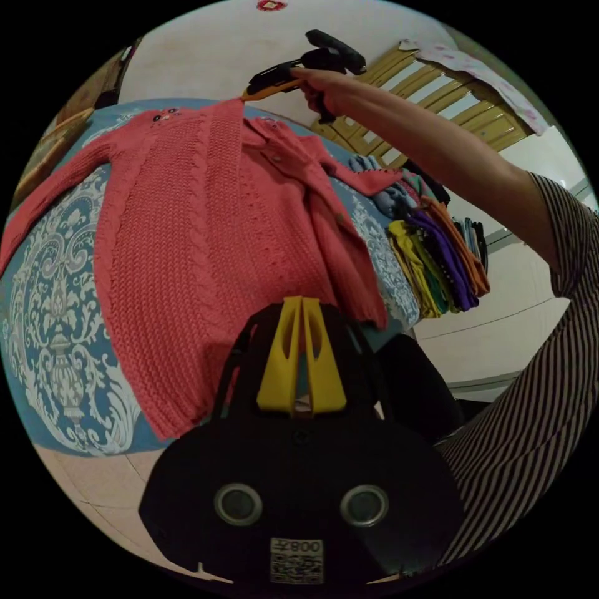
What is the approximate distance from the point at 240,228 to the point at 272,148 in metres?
0.33

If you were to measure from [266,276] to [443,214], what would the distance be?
2.093ft

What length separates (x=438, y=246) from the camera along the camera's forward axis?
46.9 centimetres

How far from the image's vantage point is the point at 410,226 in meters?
0.55

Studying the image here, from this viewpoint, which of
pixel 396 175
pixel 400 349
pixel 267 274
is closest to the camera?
pixel 267 274

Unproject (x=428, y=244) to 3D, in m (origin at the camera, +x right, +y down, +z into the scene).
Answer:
(0.448, -0.214, 0.505)

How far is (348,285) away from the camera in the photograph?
1.055 ft

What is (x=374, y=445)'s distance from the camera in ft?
0.14

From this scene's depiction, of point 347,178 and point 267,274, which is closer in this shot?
point 267,274

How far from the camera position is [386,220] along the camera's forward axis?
26.29 inches

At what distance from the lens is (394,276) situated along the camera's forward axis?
53.9 cm

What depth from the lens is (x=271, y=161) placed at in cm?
36.9

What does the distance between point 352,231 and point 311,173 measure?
19.4 cm

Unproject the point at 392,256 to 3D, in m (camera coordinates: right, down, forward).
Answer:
(0.331, -0.178, 0.579)

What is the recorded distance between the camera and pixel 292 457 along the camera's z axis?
41mm

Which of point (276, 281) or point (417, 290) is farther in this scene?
point (417, 290)

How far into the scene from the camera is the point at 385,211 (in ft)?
2.17

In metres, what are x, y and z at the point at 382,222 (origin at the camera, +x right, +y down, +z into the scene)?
(0.334, -0.344, 0.637)

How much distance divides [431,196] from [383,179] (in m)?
0.41

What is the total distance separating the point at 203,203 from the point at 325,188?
0.31 metres

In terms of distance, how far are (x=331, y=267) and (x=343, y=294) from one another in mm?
56

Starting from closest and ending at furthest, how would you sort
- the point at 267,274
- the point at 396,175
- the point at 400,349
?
the point at 267,274, the point at 400,349, the point at 396,175
